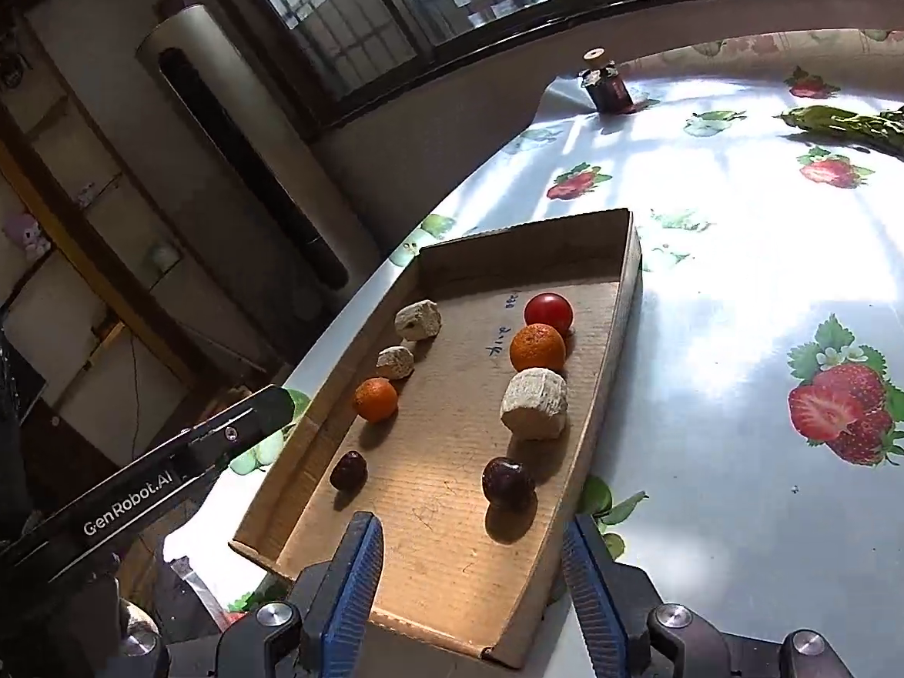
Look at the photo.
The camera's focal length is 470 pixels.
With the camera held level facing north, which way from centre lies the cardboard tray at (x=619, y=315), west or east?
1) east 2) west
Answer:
1
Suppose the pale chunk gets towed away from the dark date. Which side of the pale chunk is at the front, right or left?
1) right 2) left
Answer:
1
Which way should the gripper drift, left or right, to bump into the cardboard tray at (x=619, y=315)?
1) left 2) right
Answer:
2
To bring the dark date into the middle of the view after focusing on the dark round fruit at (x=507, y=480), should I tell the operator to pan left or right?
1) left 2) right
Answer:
1
